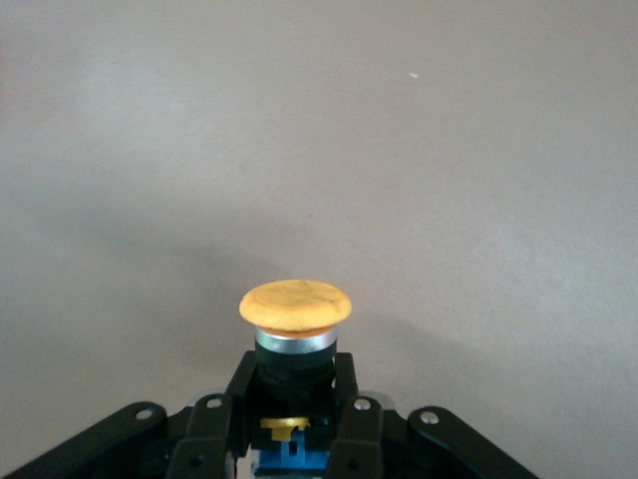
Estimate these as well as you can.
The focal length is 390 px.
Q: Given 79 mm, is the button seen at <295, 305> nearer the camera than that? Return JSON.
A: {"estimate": false}
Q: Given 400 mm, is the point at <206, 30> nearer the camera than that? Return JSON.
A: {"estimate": true}
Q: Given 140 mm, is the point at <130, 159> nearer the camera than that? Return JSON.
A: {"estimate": false}
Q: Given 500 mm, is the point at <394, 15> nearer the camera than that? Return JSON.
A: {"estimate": true}
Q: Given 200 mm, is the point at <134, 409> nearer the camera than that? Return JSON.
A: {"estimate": true}
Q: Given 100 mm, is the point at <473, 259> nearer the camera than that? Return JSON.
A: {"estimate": false}
